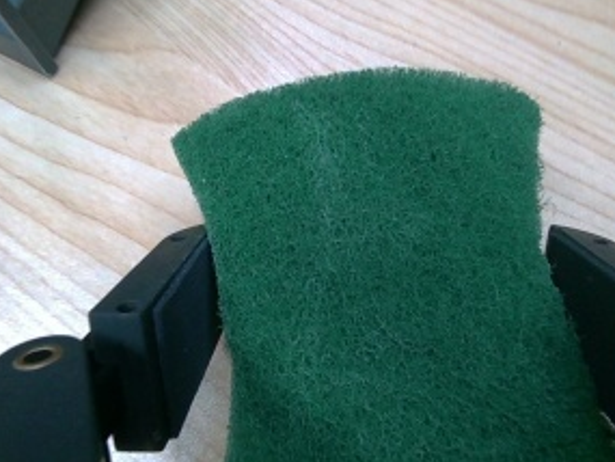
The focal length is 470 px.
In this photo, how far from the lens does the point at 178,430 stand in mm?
75

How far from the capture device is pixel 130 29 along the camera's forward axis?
146 millimetres

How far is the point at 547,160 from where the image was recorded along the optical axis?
123mm

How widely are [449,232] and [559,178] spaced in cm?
6.2

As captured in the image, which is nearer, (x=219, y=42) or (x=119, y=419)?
(x=119, y=419)

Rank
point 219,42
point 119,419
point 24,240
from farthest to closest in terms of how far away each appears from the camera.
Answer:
1. point 219,42
2. point 24,240
3. point 119,419

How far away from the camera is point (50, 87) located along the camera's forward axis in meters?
0.14

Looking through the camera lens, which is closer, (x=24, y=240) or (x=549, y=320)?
(x=549, y=320)

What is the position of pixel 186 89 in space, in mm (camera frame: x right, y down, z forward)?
(-34, -40, 136)

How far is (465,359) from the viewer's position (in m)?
0.07

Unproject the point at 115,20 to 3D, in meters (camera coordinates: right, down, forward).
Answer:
(-0.058, -0.064, 0.147)

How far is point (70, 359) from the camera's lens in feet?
0.21

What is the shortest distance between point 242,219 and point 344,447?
4.2 centimetres

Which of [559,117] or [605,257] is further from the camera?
[559,117]

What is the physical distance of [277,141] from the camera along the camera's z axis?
3.40 inches

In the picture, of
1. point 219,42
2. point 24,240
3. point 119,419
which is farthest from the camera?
point 219,42

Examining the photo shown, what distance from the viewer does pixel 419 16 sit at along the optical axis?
14.2 cm

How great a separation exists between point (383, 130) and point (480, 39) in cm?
7.6

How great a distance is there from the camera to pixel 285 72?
0.449 ft

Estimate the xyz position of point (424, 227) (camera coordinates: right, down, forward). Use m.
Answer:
(0.020, -0.001, 0.079)

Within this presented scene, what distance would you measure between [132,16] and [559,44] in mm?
129

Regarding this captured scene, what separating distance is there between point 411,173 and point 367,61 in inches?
2.67

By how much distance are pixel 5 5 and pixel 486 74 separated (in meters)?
0.13
